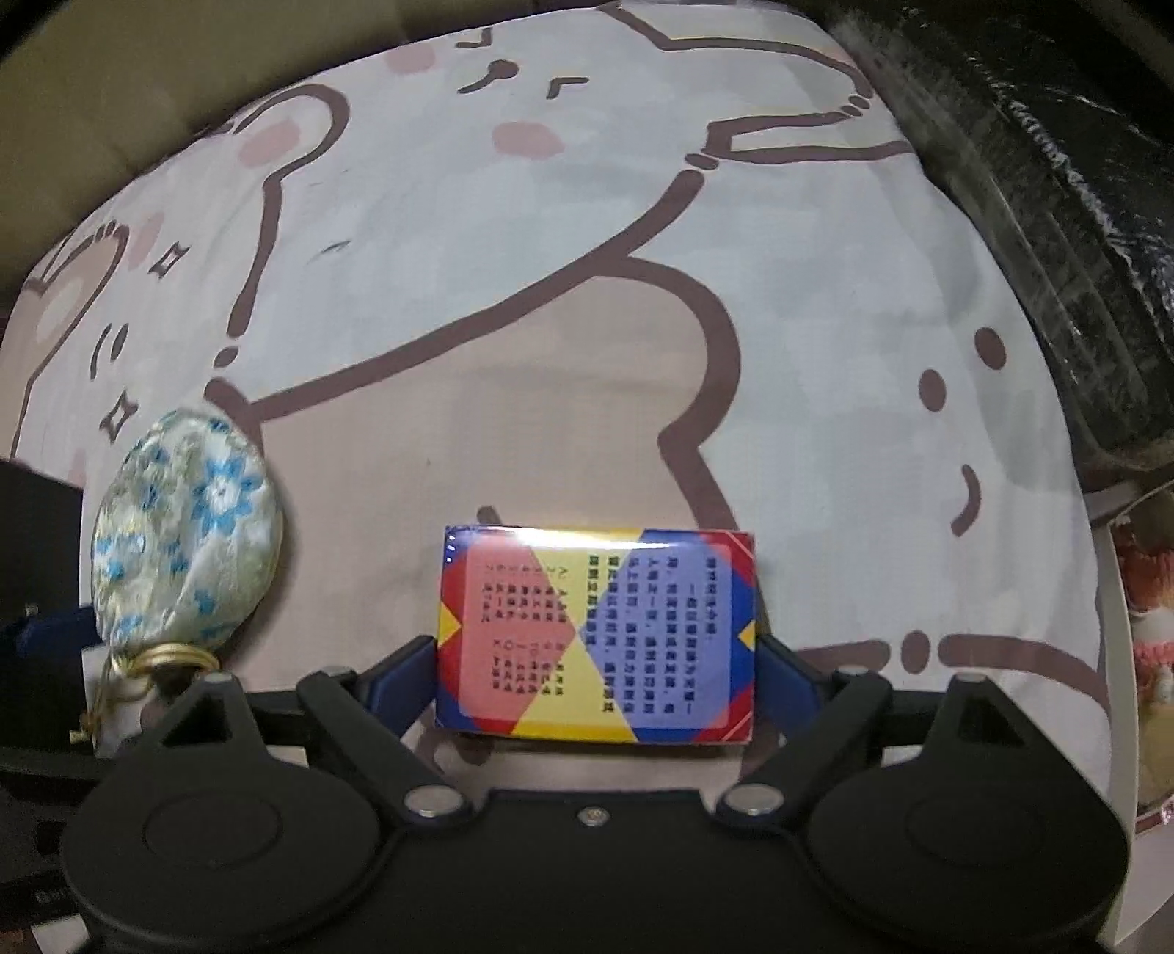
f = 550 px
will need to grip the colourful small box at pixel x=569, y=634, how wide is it I'd estimate 5.3 cm.
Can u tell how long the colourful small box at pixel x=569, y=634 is Estimated 8.0 cm.
